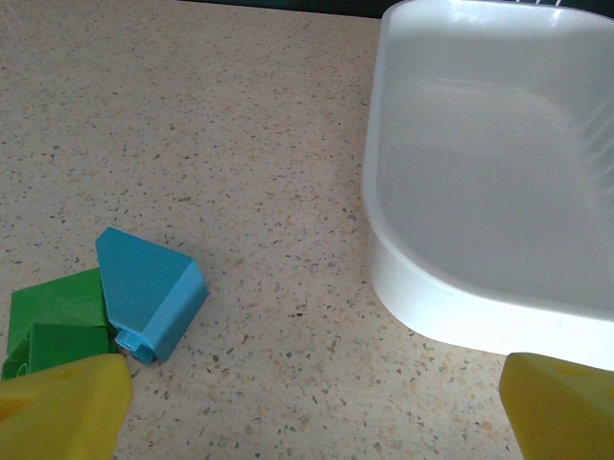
what depth is the green brick near (58,321) at
a. 26.2in
b. 3.1in
c. 12.9in
d. 6.4in
d. 6.4in

Please tell me the depth of the light blue brick near (149,287) as seen from the camera.
a. 6.1in
b. 3.7in
a. 6.1in

How far do you reckon the light blue brick near (149,287) is from the surface at (344,267)?
a. 2.2in
b. 1.3in
c. 3.8in
d. 6.5in
c. 3.8in

Give me the range from the camera to the white tray near (460,297).
a. 5.1in
b. 2.4in
a. 5.1in

